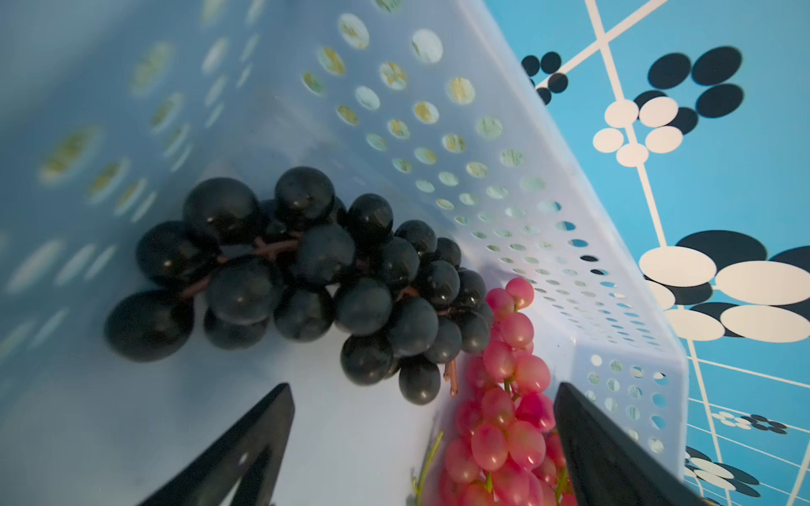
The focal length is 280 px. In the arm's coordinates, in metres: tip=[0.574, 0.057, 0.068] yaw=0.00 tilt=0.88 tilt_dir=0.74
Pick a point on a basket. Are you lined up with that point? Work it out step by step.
Basket: pixel (333, 111)
Going straight down, the gripper lands at: (388, 381)
Offset right in the image ≈ -0.020 m
Offset up in the image ≈ 0.097 m
Image right, in the arm's axes = (cos(yaw), sin(yaw)) = (cos(0.00), sin(0.00)) = (1.000, 0.000)
Image up, in the arm's axes = (-sin(yaw), cos(yaw)) = (0.000, 1.000)
Move = offset right * image right + offset up * image up = -0.020 * (1.000, 0.000) + 0.097 * (0.000, 1.000) = (-0.020, 0.097) m
New position = tip + move = (0.574, 0.057) + (-0.020, 0.097) = (0.554, 0.154) m
Length of the move = sqrt((-0.020)^2 + 0.097^2) = 0.099 m
Lined up (within 0.02 m)? 0.099 >= 0.02, so no
